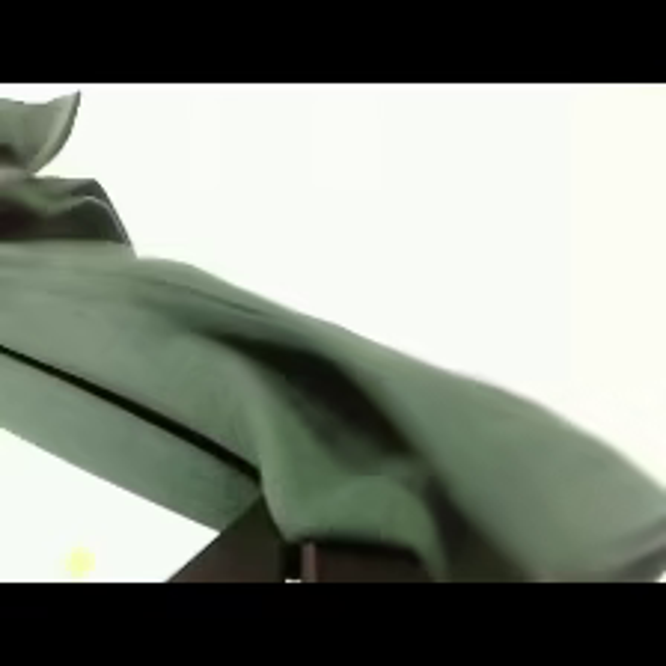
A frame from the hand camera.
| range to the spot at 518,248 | 52.1 centimetres |
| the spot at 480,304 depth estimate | 52.5 centimetres |
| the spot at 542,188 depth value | 52.3 centimetres |
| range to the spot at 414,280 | 55.0 centimetres |
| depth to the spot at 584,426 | 47.5 centimetres |
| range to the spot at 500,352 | 51.1 centimetres |
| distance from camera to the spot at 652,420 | 46.0 centimetres |
